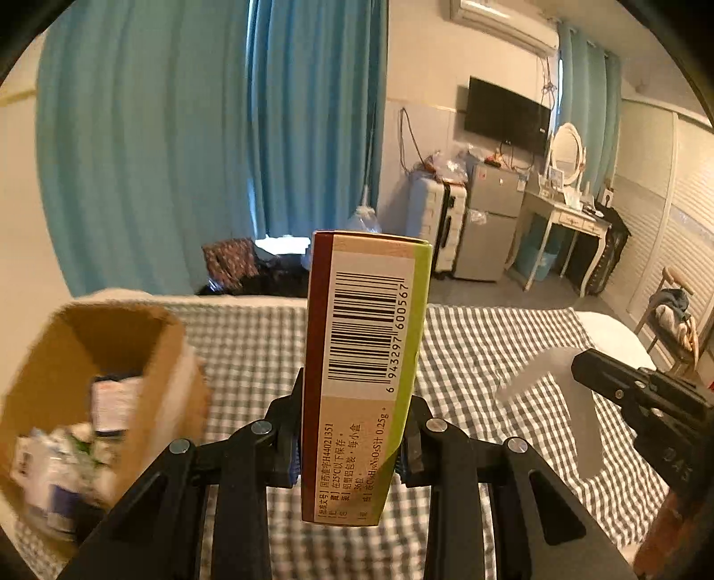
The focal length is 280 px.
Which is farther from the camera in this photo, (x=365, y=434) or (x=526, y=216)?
(x=526, y=216)

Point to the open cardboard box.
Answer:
[147,353]

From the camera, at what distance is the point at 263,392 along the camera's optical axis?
33.1cm

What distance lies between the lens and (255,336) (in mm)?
404

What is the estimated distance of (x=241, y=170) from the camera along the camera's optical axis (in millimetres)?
1491

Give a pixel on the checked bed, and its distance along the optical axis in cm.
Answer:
(482, 344), 40.6 cm

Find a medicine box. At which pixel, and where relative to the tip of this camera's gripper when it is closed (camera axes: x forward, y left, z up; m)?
(364, 357), offset (-0.054, -0.005, 0.020)

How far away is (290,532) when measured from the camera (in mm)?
196

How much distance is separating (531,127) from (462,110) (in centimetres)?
51.9

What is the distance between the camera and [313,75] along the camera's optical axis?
1.290m

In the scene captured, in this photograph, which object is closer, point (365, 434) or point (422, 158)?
point (365, 434)

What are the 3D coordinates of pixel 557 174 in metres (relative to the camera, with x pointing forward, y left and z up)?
(1.381, -1.504, 0.933)

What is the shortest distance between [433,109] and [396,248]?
1862mm

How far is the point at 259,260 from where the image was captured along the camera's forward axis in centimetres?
157.6

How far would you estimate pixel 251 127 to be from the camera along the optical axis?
4.689ft

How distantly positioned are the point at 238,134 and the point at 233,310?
145.1cm

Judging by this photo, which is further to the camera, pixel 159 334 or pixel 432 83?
pixel 432 83

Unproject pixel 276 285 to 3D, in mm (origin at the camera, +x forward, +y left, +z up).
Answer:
(1413, 374, 97)

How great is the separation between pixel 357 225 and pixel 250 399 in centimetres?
122.2

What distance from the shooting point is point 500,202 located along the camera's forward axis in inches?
53.25
